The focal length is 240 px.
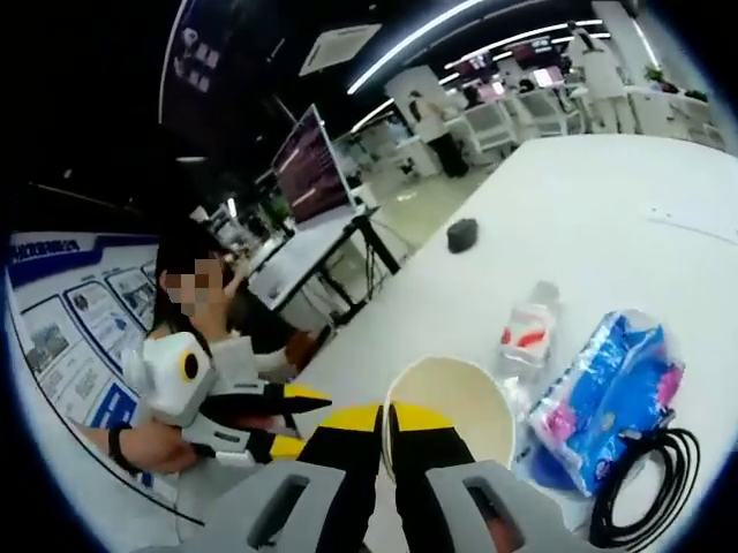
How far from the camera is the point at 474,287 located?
35.6cm

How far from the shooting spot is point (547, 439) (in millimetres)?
129

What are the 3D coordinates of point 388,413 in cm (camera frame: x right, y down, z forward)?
(0.3, 5.4, 9.6)

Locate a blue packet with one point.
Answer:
(605, 386)

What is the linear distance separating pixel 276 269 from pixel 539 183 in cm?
68.2

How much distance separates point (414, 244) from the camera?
7.480 ft

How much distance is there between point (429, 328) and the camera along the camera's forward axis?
0.347 m

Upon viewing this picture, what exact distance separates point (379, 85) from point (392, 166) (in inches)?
73.26

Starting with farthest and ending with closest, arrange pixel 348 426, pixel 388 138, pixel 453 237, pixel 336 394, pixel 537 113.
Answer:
pixel 388 138, pixel 537 113, pixel 453 237, pixel 336 394, pixel 348 426

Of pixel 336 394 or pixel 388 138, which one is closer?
pixel 336 394

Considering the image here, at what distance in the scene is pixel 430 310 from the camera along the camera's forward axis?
37.4cm

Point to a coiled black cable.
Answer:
(640, 484)

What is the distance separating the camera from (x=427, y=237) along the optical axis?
224.3 cm

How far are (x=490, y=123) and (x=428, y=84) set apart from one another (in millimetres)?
2563

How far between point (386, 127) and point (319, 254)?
16.233ft

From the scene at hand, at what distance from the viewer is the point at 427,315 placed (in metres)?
0.371

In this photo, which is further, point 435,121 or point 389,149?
point 389,149

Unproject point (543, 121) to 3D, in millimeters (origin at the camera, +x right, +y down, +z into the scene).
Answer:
(1702, -1742, 1667)

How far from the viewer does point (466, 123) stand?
220.1 cm

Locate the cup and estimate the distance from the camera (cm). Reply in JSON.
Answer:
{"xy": [456, 403], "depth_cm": 11.1}
